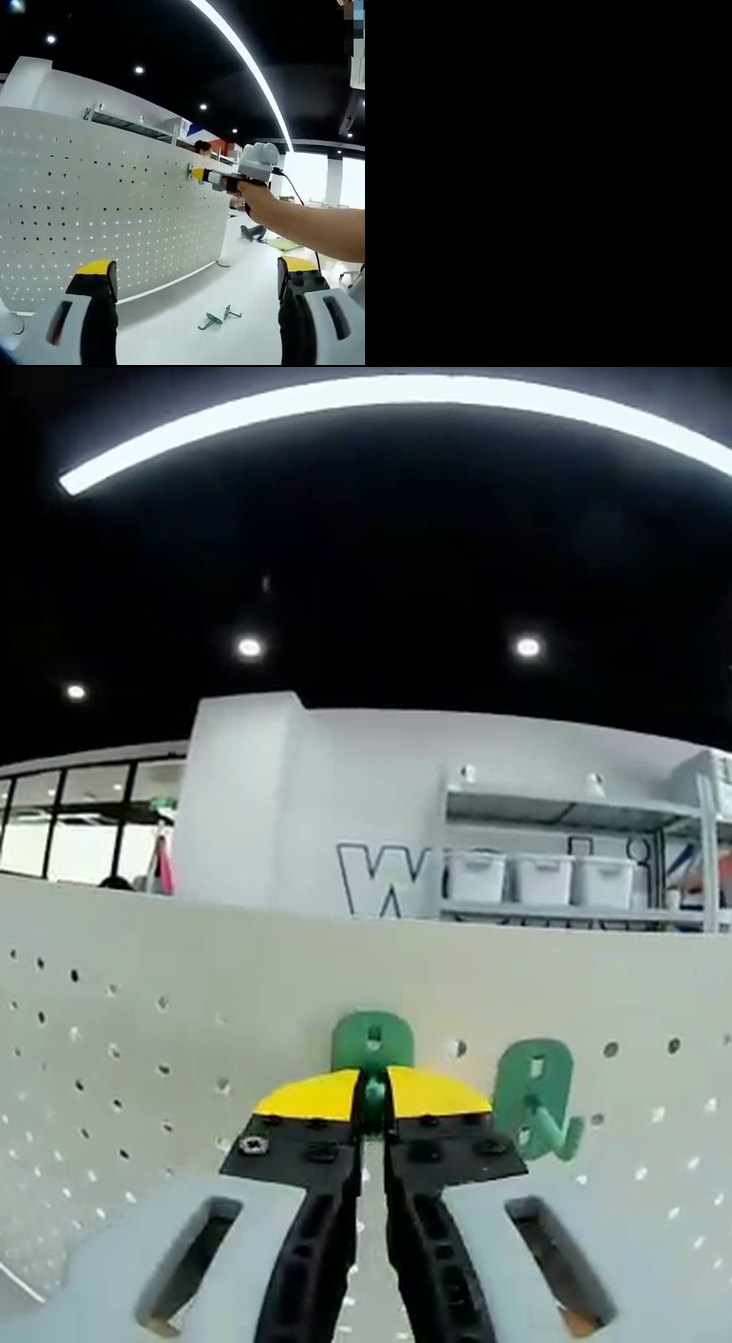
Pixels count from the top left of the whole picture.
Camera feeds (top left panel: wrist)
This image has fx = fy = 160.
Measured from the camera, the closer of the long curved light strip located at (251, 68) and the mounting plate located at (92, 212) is the mounting plate.
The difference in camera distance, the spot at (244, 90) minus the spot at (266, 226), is 2.33 meters.
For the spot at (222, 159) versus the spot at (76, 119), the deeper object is the spot at (222, 159).
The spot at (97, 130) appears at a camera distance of 0.23 meters.
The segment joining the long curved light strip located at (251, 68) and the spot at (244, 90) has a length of 1.18 meters.
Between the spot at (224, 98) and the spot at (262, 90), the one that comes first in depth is the spot at (262, 90).
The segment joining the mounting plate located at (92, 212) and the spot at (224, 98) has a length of 3.49 meters.
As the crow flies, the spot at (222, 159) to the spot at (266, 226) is 4.23 meters.
